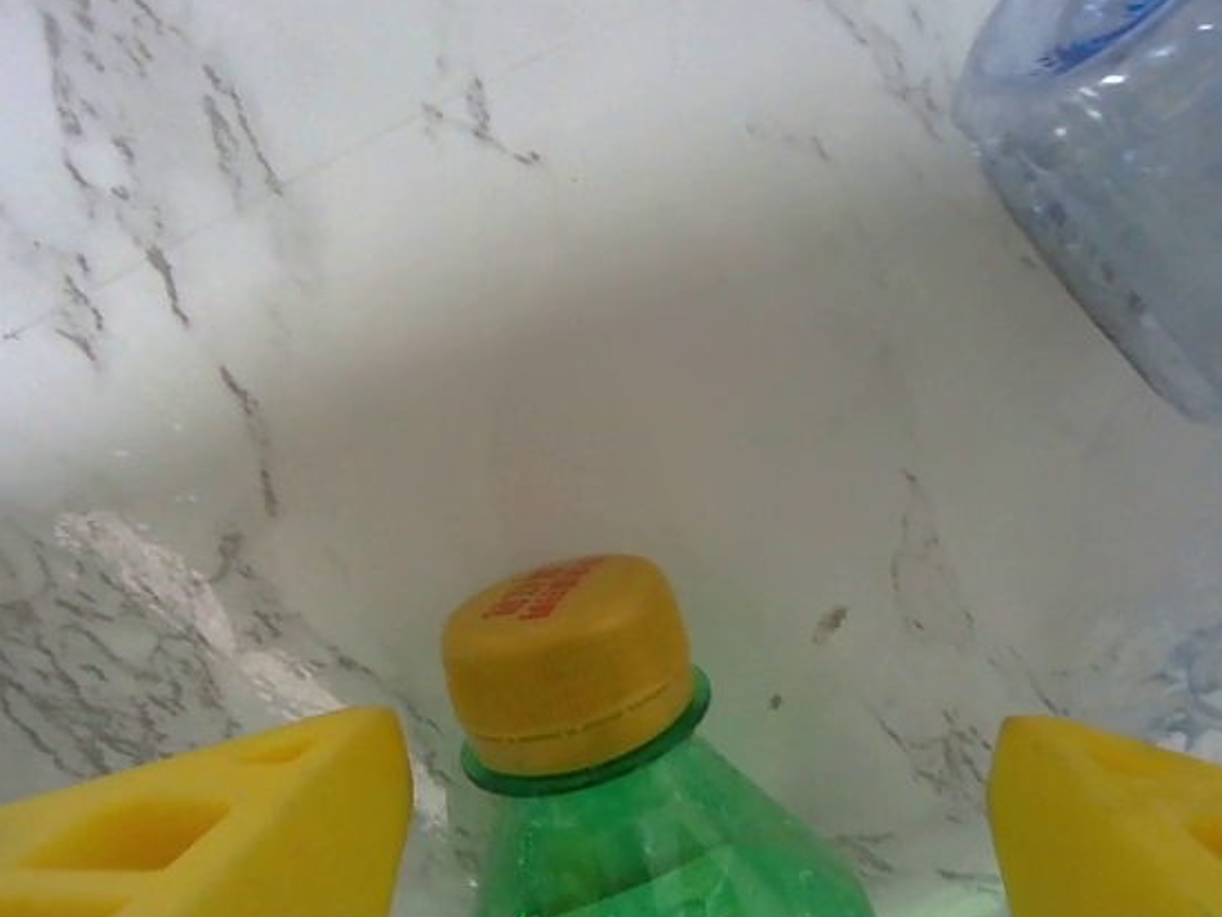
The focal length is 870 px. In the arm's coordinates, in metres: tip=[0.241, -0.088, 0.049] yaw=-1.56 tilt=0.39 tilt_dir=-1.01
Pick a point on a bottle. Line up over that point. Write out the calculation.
Bottle: at (651, 891)
Where the gripper would land: (675, 712)
Gap right in the image ≈ -0.005 m
Gap up in the image ≈ -0.021 m
Image right, in the arm's axes = (cos(yaw), sin(yaw)) = (cos(-1.56), sin(-1.56)) = (0.011, -1.000)
Image up, in the arm's axes = (-sin(yaw), cos(yaw)) = (1.000, 0.011)
Move = gap right · image right + gap up · image up = -0.005 · (0.011, -1.000) + (-0.021) · (1.000, 0.011) = (-0.021, 0.005) m
Goal = tip + move = (0.241, -0.088) + (-0.021, 0.005) = (0.220, -0.083) m
Distance to move = √((-0.021)² + 0.005²) = 0.022 m
Lined up to begin with (within 0.02 m)? 0.022 ≥ 0.02, so no
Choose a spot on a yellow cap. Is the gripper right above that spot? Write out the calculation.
Yellow cap: at (570, 673)
Where the gripper would land: (675, 712)
Gap right in the image ≈ -0.012 m
Gap up in the image ≈ 0.007 m
Image right, in the arm's axes = (cos(yaw), sin(yaw)) = (cos(-1.56), sin(-1.56)) = (0.011, -1.000)
Image up, in the arm's axes = (-sin(yaw), cos(yaw)) = (1.000, 0.011)
Move = gap right · image right + gap up · image up = -0.012 · (0.011, -1.000) + 0.007 · (1.000, 0.011) = (0.007, 0.012) m
Goal = tip + move = (0.241, -0.088) + (0.007, 0.012) = (0.248, -0.076) m
Distance to move = √(0.007² + 0.012²) = 0.014 m
Lined up (within 0.02 m)? 0.014 < 0.02, so yes
